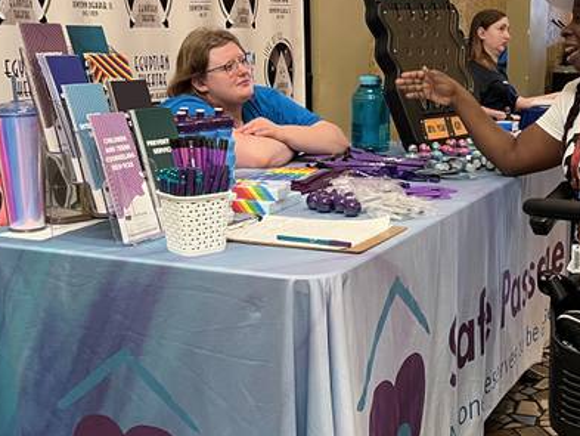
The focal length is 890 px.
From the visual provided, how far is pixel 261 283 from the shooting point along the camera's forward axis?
58.1 inches

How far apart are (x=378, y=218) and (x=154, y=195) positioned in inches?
18.2

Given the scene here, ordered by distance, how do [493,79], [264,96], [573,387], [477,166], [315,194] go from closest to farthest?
[573,387] < [315,194] < [477,166] < [264,96] < [493,79]

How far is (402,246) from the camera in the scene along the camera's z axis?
1.75 m

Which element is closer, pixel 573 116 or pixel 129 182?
pixel 129 182

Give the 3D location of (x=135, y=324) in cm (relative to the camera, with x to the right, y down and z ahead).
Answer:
(-28, 19, 162)

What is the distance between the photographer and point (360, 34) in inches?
187

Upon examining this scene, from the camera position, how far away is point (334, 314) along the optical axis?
4.73 ft

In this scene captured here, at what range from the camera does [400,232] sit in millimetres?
1787

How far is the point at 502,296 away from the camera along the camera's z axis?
8.19 feet

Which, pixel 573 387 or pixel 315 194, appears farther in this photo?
pixel 315 194

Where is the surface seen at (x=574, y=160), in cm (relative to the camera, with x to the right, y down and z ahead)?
(67, -14, 207)

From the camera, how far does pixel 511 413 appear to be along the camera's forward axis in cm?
283

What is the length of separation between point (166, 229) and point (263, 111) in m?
1.46

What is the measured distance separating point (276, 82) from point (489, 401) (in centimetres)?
221

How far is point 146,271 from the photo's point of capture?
1.59 m

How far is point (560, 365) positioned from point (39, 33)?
1179 millimetres

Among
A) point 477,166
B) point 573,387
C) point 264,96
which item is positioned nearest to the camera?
point 573,387

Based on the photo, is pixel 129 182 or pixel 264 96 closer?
pixel 129 182

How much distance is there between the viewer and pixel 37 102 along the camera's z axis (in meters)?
1.75

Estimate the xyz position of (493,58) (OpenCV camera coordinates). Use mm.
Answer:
(1049, -819, 4564)

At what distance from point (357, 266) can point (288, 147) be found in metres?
1.13

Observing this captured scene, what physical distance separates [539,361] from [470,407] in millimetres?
946
